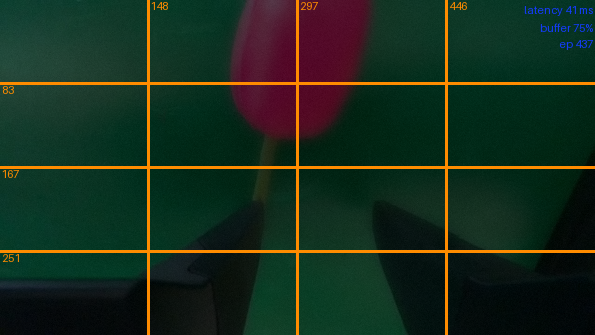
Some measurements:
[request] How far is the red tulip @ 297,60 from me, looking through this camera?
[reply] 0.080 m
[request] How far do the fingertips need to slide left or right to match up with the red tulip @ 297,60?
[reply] left: 0.010 m
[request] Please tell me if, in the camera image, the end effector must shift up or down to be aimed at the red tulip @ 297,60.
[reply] up
